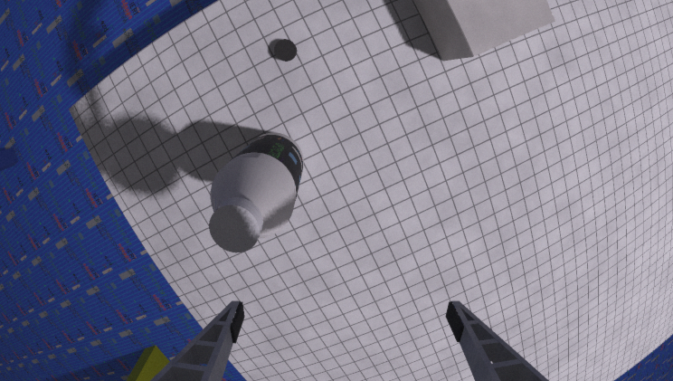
Input: How far is the cap at (285,50) from where the picture was taken, in mm?
Output: about 307 mm
Input: What's the as-the-crow-flies distance from the box at (478,9) to the cap at (285,50), in mm?
Output: about 177 mm
Input: How far away from the viewer does point (488,28) sit, in mm?
Output: about 246 mm
Input: From the camera's point of view, is the box at (478,9) more than 380 mm away? (Y/N)
Output: N
Input: Pick the nearer of the bottle at (255,192) and point (499,193).
Output: the bottle at (255,192)
